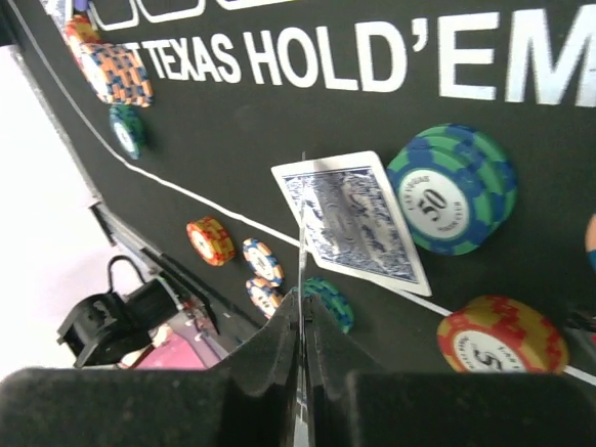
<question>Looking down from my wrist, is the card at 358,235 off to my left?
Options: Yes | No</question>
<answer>No</answer>
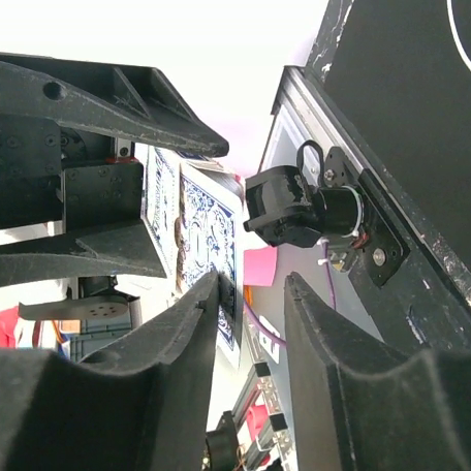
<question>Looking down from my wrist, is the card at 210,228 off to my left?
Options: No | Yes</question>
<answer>Yes</answer>
